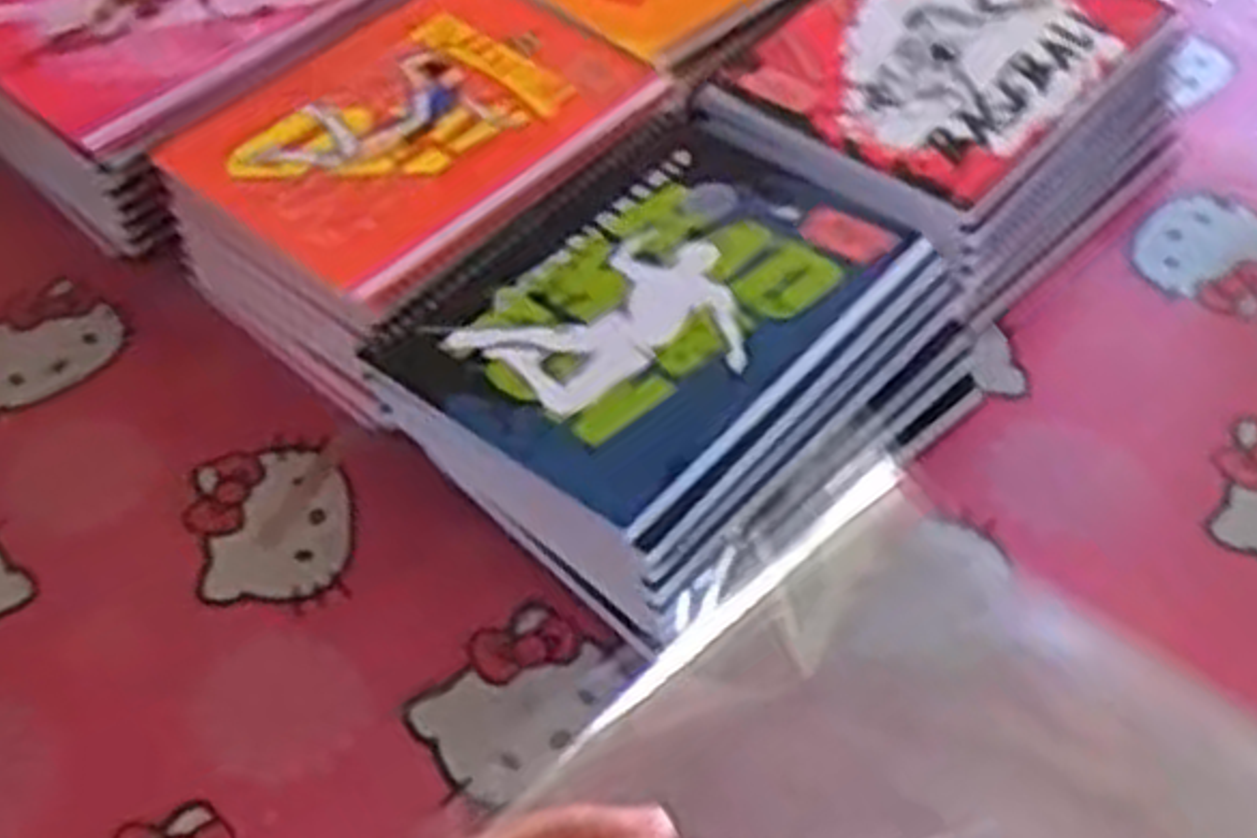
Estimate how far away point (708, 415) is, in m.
0.622
